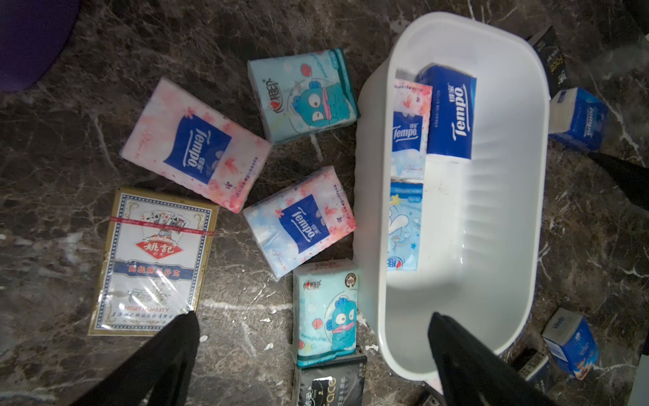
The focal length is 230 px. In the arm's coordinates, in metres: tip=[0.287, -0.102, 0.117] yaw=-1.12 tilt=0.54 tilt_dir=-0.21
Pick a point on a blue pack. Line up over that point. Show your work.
Blue pack: at (451, 112)
Spot straight below the gripper: (283, 267)
Offset right in the picture ≈ 0.147 m
Offset up in the picture ≈ 0.113 m
Picture right, in the arm's axes = (cos(yaw), sin(yaw)) = (cos(-1.12), sin(-1.12)) = (0.436, -0.900)
Picture up, in the arm's axes = (-sin(yaw), cos(yaw)) = (0.900, 0.436)
Move = offset right × picture right + offset up × picture up = 0.147 × (0.436, -0.900) + 0.113 × (0.900, 0.436) = (0.166, -0.083) m
Target = tip + move = (0.287, -0.102) + (0.166, -0.083) = (0.453, -0.185) m
Length of the move = √(0.166² + (-0.083)²) = 0.186 m
Lined up already (within 0.02 m)? 0.186 ≥ 0.02, so no
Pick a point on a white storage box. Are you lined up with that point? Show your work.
White storage box: at (509, 211)
Spot straight below the gripper: (283, 267)
Offset right in the picture ≈ 0.216 m
Offset up in the picture ≈ 0.031 m
Picture right, in the arm's axes = (cos(yaw), sin(yaw)) = (cos(-1.12), sin(-1.12)) = (0.436, -0.900)
Picture up, in the arm's axes = (-sin(yaw), cos(yaw)) = (0.900, 0.436)
Move = offset right × picture right + offset up × picture up = 0.216 × (0.436, -0.900) + 0.031 × (0.900, 0.436) = (0.122, -0.181) m
Target = tip + move = (0.287, -0.102) + (0.122, -0.181) = (0.409, -0.283) m
Length of the move = √(0.122² + (-0.181)²) = 0.218 m
Lined up (within 0.02 m)? 0.218 ≥ 0.02, so no
